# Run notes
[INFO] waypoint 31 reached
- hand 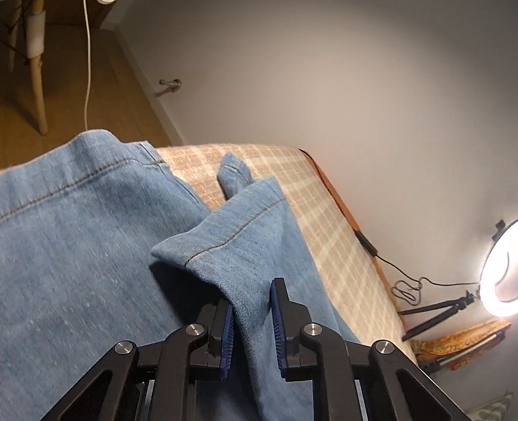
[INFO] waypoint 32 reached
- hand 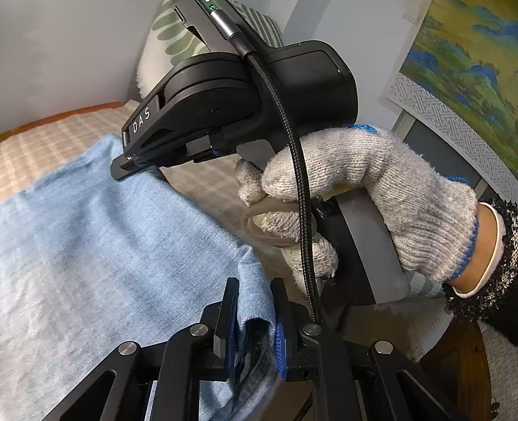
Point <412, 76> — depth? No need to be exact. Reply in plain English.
That's 826 millimeters.
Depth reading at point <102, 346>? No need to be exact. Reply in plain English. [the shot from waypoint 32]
Close to 111 millimeters.
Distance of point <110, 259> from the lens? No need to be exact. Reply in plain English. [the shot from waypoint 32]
The depth is 155 millimeters.
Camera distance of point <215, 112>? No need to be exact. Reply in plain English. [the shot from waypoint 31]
It's about 618 millimeters away.
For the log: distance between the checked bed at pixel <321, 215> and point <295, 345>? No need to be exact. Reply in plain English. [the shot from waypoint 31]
Somewhere around 301 millimeters.
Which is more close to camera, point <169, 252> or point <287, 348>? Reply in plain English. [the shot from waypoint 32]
The closer one is point <287, 348>.
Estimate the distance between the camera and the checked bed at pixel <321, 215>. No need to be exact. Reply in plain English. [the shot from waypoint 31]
The depth is 358 millimeters.
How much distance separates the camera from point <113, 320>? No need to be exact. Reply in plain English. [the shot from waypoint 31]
I'd estimate 84 millimeters.
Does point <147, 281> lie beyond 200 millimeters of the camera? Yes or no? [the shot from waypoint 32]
No.
